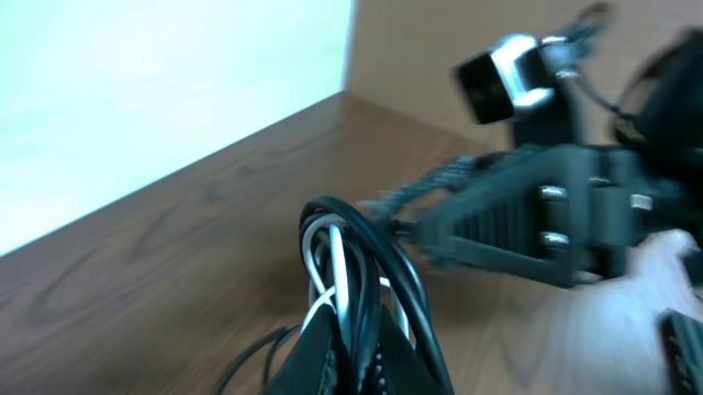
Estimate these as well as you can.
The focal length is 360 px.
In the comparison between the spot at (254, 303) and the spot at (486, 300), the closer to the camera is the spot at (254, 303).
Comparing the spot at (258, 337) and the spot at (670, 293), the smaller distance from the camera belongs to the spot at (258, 337).
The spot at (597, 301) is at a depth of 511 mm.
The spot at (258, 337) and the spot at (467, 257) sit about 293 mm from each other.
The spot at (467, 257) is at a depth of 156 mm.
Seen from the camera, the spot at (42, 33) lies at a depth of 352 mm.
